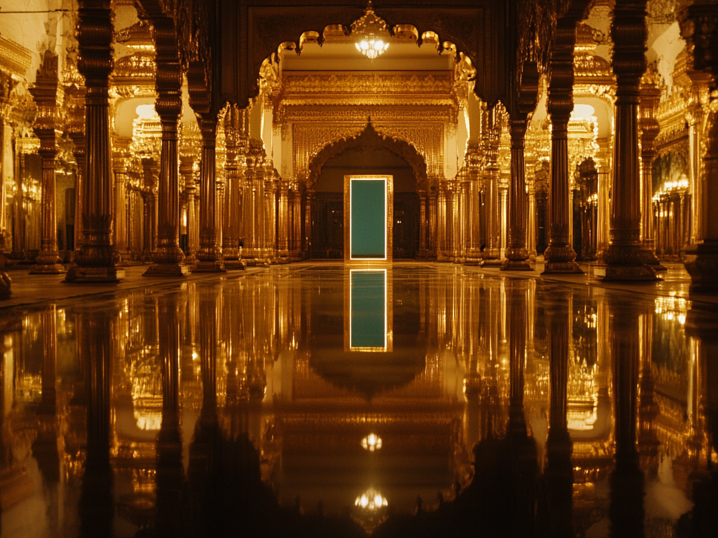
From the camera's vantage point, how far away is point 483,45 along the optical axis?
12247 mm

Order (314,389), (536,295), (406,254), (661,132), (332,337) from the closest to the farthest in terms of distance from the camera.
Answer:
(314,389), (332,337), (536,295), (661,132), (406,254)

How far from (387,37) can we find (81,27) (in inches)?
498

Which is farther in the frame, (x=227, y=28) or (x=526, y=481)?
(x=227, y=28)

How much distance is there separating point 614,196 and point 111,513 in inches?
293

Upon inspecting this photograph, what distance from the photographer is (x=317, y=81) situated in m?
24.2

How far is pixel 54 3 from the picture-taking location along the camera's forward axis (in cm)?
1521

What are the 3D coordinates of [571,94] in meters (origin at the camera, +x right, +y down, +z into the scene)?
(3.19, -2.61, 10.05)

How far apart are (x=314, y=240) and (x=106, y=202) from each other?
24.8m

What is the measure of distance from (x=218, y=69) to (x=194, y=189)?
9.54 meters

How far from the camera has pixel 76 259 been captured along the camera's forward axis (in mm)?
7432

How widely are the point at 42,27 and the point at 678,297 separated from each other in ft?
49.9

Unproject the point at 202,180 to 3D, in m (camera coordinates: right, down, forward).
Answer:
(-2.83, -1.60, 12.26)

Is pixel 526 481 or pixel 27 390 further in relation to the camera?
pixel 27 390

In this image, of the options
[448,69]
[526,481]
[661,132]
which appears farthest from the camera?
[448,69]

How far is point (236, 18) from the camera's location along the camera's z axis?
12.2 metres

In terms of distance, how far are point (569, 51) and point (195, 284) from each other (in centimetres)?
611

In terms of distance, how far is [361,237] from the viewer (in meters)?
29.6

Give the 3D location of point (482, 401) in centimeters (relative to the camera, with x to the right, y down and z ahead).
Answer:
(24, 26, 132)

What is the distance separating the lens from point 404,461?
2.96 feet

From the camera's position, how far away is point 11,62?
48.2 ft

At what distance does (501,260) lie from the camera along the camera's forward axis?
15.9 meters

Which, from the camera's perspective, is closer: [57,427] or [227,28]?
[57,427]
